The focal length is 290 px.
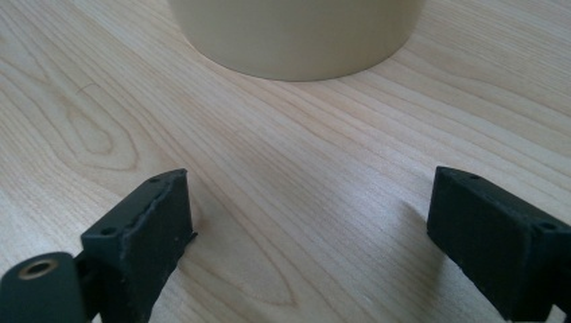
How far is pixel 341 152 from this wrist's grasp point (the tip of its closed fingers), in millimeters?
17

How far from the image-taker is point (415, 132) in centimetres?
12.0

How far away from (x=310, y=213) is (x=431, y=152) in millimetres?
55

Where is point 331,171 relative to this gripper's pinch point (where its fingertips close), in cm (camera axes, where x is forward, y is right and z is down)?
(-0.1, 0.9, -0.3)

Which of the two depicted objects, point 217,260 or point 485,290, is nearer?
point 485,290

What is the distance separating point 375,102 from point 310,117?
2.9cm

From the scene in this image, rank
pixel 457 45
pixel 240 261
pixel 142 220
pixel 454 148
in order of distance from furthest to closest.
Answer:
pixel 457 45 → pixel 454 148 → pixel 240 261 → pixel 142 220

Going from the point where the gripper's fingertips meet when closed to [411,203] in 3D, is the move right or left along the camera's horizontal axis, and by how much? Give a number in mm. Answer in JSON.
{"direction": "right", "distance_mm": 37}

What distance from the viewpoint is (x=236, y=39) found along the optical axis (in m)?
0.12

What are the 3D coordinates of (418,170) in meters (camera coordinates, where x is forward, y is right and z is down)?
(0.111, 0.051, 0.003)

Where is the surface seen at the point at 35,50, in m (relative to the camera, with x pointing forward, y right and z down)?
(0.142, -0.122, -0.054)

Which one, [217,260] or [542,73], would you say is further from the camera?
[542,73]

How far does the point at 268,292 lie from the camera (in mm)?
91

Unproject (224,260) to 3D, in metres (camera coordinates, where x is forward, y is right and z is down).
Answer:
(0.096, -0.020, 0.032)

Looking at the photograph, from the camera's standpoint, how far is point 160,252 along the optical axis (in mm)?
69

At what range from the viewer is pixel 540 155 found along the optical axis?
11.4cm

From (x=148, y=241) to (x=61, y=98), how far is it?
10.4cm

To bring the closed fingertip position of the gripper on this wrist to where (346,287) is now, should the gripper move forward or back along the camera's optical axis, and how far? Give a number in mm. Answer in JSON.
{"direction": "back", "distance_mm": 21}

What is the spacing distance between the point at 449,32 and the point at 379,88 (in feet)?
0.18

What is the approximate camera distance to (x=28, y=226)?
10.1 centimetres

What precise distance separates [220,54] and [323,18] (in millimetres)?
50

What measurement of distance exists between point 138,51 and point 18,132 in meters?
0.06

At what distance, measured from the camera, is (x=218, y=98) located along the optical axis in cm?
12.8

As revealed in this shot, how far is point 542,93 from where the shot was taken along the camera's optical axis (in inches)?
5.09

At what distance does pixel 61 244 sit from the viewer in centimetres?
9.8

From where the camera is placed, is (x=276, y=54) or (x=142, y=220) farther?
(x=276, y=54)

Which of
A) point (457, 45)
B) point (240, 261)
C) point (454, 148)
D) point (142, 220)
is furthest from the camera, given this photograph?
point (457, 45)
